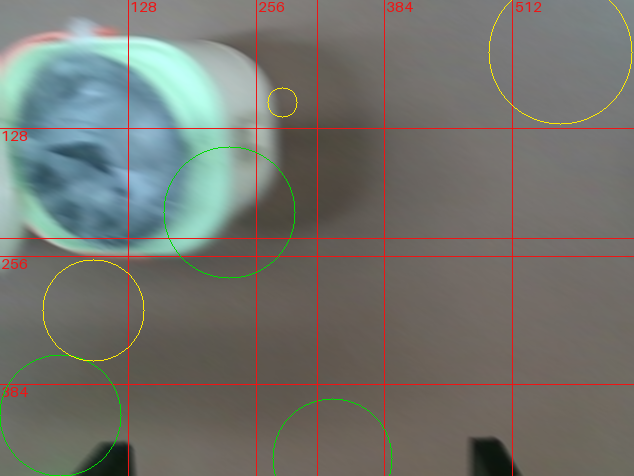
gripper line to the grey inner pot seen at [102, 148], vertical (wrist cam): Up 84 millimeters
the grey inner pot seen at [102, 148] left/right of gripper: Left
